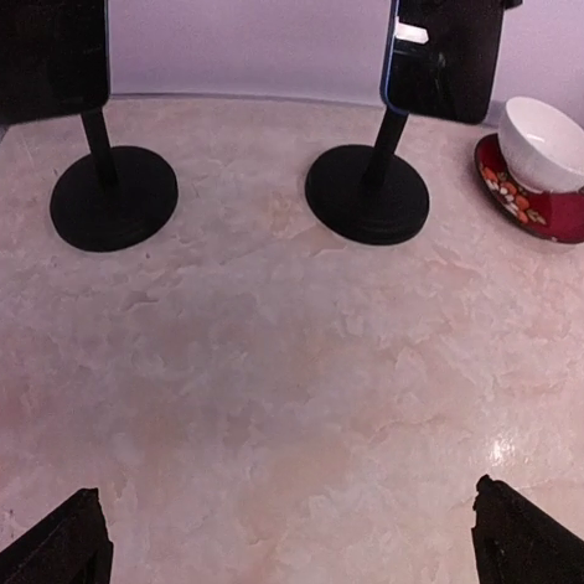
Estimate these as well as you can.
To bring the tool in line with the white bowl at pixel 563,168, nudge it right.
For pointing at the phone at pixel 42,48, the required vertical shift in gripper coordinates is up.
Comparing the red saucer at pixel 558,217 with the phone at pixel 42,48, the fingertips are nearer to the phone.
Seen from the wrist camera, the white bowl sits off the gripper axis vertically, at 4.8 centimetres up.
